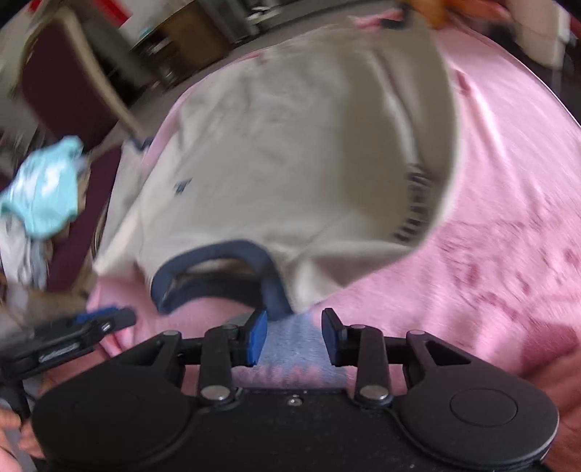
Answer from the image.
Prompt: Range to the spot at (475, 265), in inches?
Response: 6.0 inches

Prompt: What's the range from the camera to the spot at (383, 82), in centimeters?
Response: 26.2 centimeters

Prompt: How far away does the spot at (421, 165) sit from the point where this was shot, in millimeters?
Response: 192 millimeters

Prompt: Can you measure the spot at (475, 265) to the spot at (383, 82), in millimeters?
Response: 234 millimeters

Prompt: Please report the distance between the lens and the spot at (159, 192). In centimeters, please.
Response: 36.1 centimeters

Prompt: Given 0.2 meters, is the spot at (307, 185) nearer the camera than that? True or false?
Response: false

